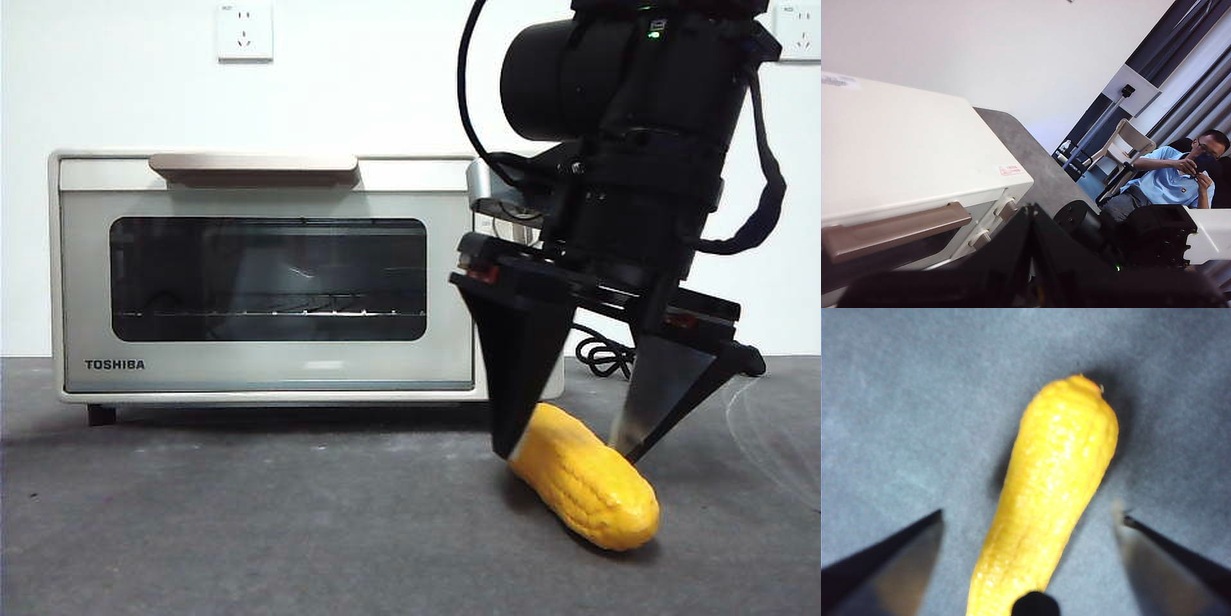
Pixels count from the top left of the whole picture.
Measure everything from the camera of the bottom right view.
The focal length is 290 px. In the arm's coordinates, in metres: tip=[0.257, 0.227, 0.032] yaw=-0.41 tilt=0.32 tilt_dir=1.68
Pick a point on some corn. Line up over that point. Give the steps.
Corn: pixel (1045, 501)
Spot straight below the gripper: (1030, 516)
Offset right in the picture: about 0.009 m
Offset up in the picture: about 0.013 m
Picture right, in the arm's axes = (cos(yaw), sin(yaw)) = (cos(-0.41), sin(-0.41)) = (0.917, -0.399)
Picture up, in the arm's axes = (-sin(yaw), cos(yaw)) = (0.399, 0.917)
Move = offset right * picture right + offset up * picture up = 0.009 * (0.917, -0.399) + 0.013 * (0.399, 0.917) = (0.013, 0.008) m
New position = tip + move = (0.257, 0.227) + (0.013, 0.008) = (0.270, 0.235) m
Length of the move = sqrt(0.013^2 + 0.008^2) = 0.015 m
Lined up before moving (within 0.02 m)? 0.015 < 0.02, so yes
